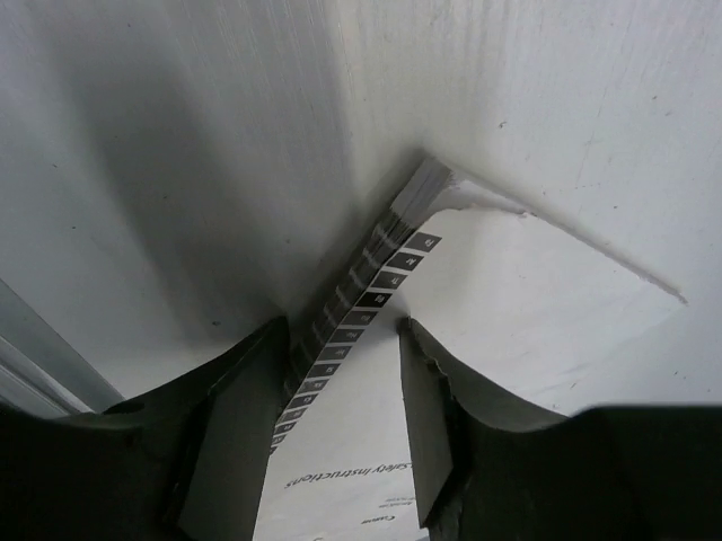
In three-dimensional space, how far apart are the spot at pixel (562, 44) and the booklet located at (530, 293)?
0.093 m.
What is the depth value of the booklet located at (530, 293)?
0.172 m.
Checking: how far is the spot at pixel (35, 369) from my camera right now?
0.132 m.
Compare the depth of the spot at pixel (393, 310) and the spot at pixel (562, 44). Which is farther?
The spot at pixel (393, 310).
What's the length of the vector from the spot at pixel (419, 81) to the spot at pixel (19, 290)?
0.111 m.
